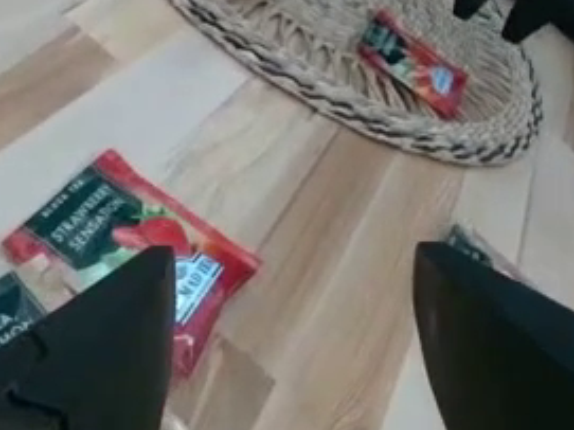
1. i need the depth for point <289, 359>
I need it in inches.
10in.
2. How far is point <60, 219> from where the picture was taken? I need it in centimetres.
24cm.
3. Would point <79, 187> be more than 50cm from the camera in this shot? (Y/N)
N.
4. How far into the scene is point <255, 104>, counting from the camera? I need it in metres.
0.35m.
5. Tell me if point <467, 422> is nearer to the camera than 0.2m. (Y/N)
Y.
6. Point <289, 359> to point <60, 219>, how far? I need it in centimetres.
10cm.
